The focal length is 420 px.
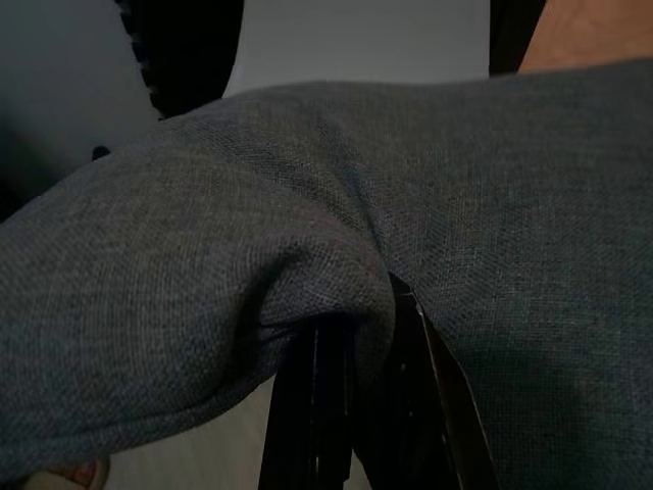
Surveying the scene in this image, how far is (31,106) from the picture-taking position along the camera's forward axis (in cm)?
83.5

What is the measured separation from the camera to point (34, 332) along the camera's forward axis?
64mm

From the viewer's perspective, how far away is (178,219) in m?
0.077

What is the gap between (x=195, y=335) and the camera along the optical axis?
63mm

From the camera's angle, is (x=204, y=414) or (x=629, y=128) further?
(x=629, y=128)

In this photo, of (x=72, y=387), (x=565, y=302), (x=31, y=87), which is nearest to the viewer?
(x=72, y=387)

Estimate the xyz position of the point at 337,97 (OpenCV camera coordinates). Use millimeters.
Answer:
(3, -47, 136)

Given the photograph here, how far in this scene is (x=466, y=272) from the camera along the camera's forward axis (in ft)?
0.340

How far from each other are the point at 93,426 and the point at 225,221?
1.53 inches

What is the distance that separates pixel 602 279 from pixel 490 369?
0.114 feet

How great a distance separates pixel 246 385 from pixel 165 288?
0.025 metres

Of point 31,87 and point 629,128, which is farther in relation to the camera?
point 31,87

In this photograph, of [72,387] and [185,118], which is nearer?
[72,387]

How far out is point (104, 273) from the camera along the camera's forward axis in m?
0.068

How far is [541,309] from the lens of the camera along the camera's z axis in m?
0.097

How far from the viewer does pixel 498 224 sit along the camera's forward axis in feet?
0.358

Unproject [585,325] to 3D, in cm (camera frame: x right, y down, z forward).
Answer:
(5.8, 1.8, 9.4)

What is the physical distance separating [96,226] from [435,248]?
0.252ft

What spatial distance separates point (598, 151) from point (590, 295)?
0.159 ft

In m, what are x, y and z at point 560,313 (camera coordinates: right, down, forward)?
(0.053, 0.016, 0.095)

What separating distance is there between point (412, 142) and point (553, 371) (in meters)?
0.073

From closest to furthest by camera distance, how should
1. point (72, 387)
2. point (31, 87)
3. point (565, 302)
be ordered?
point (72, 387)
point (565, 302)
point (31, 87)

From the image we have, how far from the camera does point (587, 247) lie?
0.338 ft
